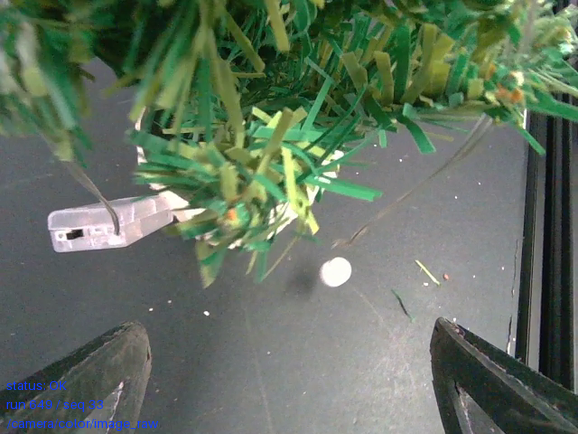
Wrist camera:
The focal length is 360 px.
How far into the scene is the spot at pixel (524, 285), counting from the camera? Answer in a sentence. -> That's 0.260 m.
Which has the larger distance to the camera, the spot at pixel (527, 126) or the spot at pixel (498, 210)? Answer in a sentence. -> The spot at pixel (527, 126) is farther.
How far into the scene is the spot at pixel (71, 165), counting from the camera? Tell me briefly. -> About 0.227 m.
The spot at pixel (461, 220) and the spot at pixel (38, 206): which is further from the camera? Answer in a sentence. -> My answer is the spot at pixel (461, 220).
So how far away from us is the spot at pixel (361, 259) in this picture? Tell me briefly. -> About 0.243 m.
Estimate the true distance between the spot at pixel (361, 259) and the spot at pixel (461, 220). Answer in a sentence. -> It's about 0.091 m.
